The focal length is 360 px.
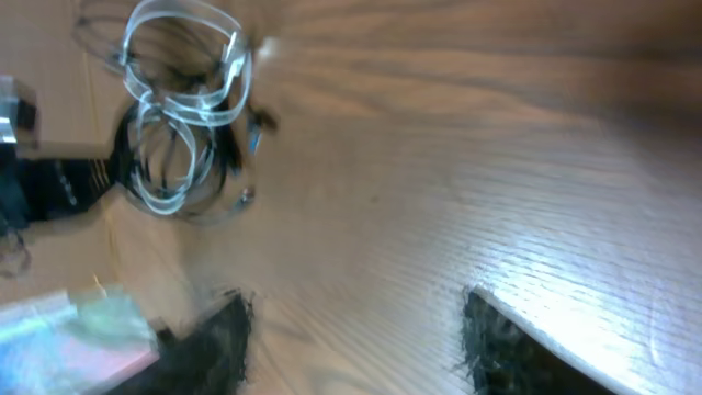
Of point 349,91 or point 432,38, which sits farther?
point 349,91

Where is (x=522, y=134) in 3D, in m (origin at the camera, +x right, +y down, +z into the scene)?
(0.071, -0.025, 0.143)

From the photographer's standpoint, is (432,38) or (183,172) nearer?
(432,38)

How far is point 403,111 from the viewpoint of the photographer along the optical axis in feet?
0.604

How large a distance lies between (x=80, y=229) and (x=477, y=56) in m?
1.012

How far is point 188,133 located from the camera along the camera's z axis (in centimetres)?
40.1

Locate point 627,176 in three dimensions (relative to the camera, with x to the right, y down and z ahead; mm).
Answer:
(96, -7, 121)

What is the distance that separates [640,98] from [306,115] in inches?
7.07

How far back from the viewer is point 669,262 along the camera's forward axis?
0.116 meters

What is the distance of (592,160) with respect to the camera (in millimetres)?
127

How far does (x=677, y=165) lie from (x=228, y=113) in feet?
1.014

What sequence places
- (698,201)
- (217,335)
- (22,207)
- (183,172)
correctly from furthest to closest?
(183,172)
(22,207)
(698,201)
(217,335)

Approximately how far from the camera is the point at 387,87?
0.189 metres

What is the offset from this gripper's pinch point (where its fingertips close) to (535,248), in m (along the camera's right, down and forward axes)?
(0.078, -0.013, 0.052)

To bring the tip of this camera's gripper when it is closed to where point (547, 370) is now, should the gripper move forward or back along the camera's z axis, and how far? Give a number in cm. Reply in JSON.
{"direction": "back", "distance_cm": 3.8}

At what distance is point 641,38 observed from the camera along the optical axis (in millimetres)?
112

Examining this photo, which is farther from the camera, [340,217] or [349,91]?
[340,217]

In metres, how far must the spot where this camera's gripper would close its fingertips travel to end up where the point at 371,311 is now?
0.140

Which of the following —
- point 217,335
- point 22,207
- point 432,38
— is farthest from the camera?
point 22,207

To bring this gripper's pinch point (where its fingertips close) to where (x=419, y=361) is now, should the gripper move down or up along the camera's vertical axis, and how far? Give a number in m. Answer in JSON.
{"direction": "down", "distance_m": 0.061}

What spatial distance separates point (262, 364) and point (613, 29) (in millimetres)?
382

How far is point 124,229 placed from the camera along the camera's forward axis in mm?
759

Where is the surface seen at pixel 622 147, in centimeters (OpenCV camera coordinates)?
(9.4, -1.7, 12.0)

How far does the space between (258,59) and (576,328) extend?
26.2 cm

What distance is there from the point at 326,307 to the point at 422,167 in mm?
139

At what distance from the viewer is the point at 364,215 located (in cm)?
21.8

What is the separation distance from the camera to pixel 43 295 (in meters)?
0.836
